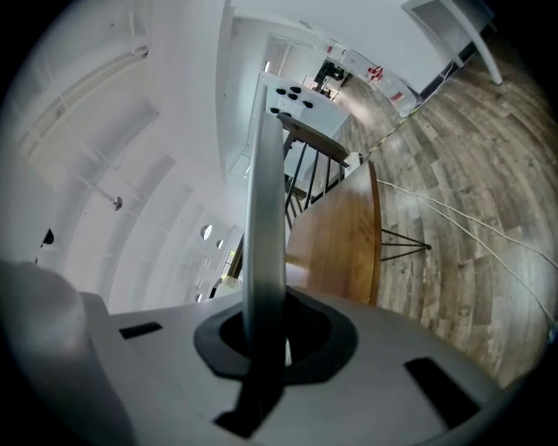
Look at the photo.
(1) which is nearer, pixel (236, 165) or pixel (313, 114)
Solution: pixel (313, 114)
(2) which is nearer, pixel (348, 142) or pixel (254, 110)
Solution: pixel (348, 142)
(3) which is nearer, pixel (355, 165) or pixel (177, 270)
Solution: pixel (355, 165)
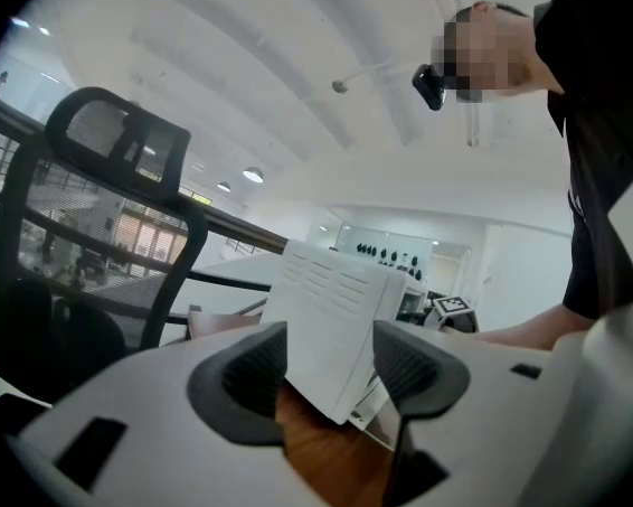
(4) which is nearer, pixel (427, 189) or pixel (337, 148)
Solution: pixel (427, 189)
(5) which is nearer, pixel (332, 162) or pixel (347, 322)
Solution: pixel (347, 322)
(6) which is nearer, pixel (353, 304) or pixel (310, 206)
Solution: pixel (353, 304)
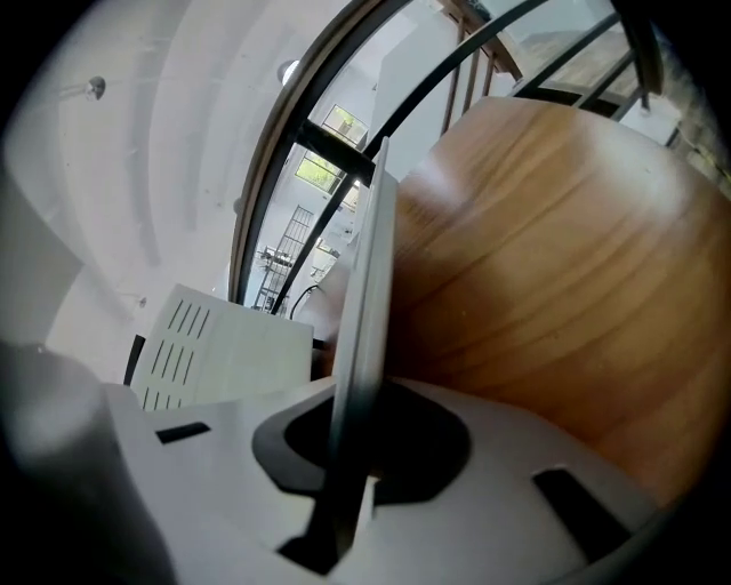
(7) which is nearer, pixel (273, 144) or pixel (438, 208)
Solution: pixel (438, 208)
(8) which is nearer, pixel (495, 302) or pixel (430, 197)
Solution: pixel (495, 302)
(9) which is nearer, pixel (476, 358) or pixel (224, 338)
Solution: pixel (476, 358)
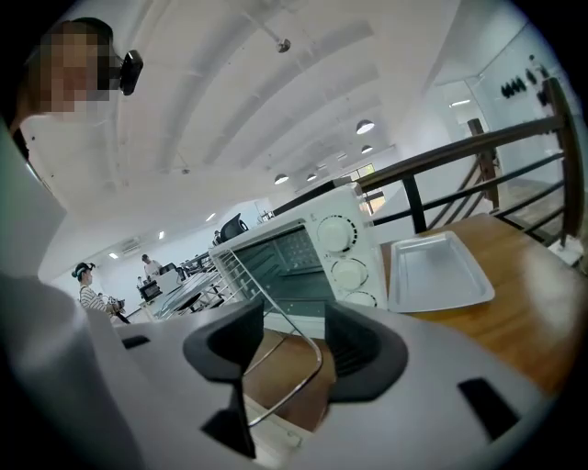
(10) which is nearer, pixel (177, 287) or pixel (222, 147)
Solution: pixel (177, 287)
(11) which is nearer, pixel (404, 211) or pixel (413, 296)
Solution: pixel (413, 296)
(12) which is nearer, pixel (219, 138) or pixel (271, 141)
Solution: pixel (219, 138)
